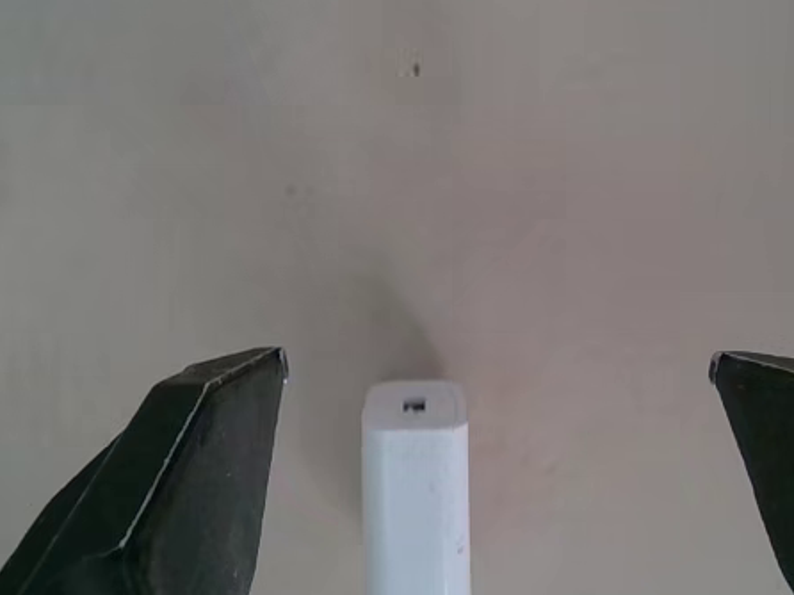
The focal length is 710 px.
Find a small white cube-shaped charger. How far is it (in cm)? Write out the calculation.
Position in the image: (415, 505)
Opposite edges: (364, 513), (469, 510)
Span in the image = √((469 − 364)² + (513 − 510)²) = 105 px
Real span ≈ 2.0 cm
Distance from the camera = focal length × real span ÷ span in the image = 710 × 2.0 ÷ 105 = 13.5 cm
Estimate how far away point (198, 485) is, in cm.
7.0
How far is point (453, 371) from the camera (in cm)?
15.7
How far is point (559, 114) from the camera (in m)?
0.152
